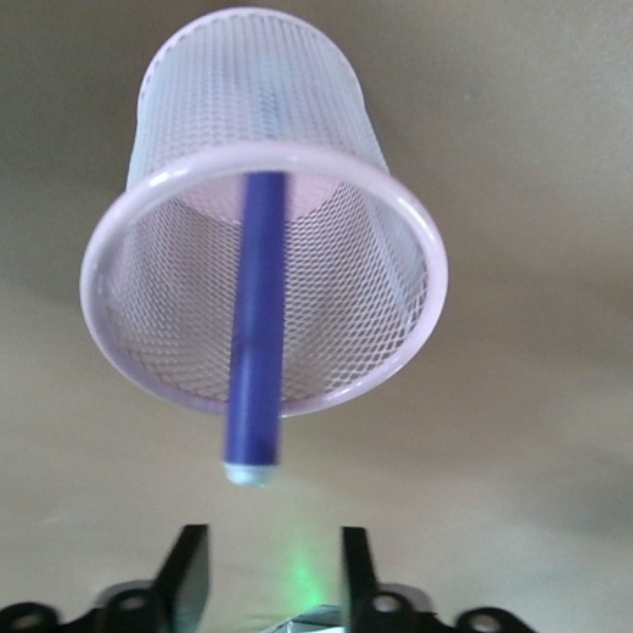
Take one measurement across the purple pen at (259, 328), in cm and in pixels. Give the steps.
Physical span: about 1.3 cm
Opposite edges: (233, 326), (283, 330)
Span in pixels = sqrt((283 - 233)^2 + (330 - 326)^2) = 50 px
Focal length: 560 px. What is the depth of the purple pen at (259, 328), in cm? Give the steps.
Depth = focal length * physical span / span in pixels = 560 * 1.3 / 50 = 14.6 cm
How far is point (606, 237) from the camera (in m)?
0.26
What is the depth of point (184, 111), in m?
0.12
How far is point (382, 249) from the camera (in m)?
0.18
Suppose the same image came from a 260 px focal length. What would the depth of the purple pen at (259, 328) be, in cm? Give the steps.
Depth = focal length * physical span / span in pixels = 260 * 1.3 / 50 = 6.8 cm
